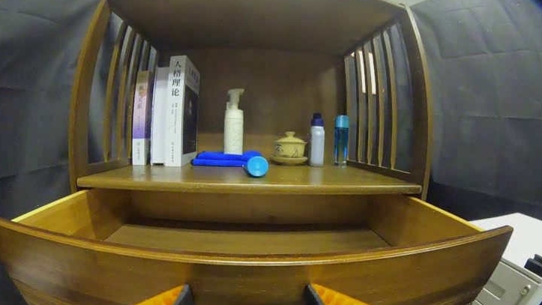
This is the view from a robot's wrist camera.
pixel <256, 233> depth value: 16.5 inches
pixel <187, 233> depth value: 15.5 inches
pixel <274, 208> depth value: 18.6 inches
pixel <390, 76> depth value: 17.1 inches
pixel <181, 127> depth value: 18.5 inches
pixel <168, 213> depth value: 17.7 inches
